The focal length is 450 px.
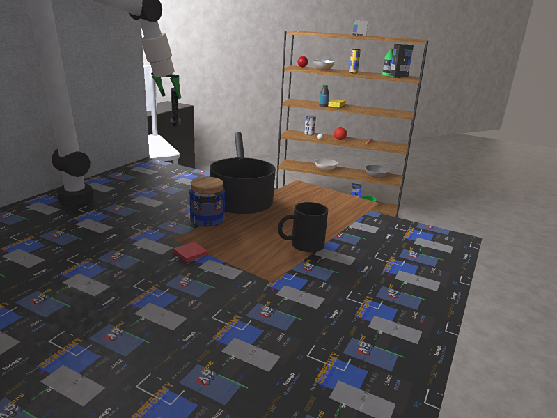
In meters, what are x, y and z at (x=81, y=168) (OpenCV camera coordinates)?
(-0.482, -0.100, 1.103)

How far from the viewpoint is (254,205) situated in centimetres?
113.2

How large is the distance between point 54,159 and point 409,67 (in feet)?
6.81

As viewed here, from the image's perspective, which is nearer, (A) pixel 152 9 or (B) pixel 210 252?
(B) pixel 210 252

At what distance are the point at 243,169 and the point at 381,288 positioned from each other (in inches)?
22.05

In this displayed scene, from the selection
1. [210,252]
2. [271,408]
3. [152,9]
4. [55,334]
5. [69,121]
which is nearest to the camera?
[271,408]

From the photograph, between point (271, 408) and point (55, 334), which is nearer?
point (271, 408)

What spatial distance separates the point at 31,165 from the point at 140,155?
0.38 meters

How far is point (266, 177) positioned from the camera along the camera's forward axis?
112.0 cm

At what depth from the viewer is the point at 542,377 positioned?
64.34 inches

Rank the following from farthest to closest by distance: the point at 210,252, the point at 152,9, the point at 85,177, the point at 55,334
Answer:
the point at 85,177 → the point at 152,9 → the point at 210,252 → the point at 55,334

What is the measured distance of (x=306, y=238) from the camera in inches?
37.71

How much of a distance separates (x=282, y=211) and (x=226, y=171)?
205 millimetres

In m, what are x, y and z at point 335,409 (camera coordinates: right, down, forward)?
(0.075, 0.262, 0.591)

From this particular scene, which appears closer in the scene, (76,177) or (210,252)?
(210,252)

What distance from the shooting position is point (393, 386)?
2.076 ft

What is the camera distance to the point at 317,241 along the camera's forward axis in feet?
3.16

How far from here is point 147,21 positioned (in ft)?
3.89

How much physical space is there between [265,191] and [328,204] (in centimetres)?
18.9

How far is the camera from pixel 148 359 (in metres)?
0.66

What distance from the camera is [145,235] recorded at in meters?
1.00

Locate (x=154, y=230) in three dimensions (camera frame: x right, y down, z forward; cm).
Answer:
(-28.2, 4.8, 102.8)

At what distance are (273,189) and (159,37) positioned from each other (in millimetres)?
510
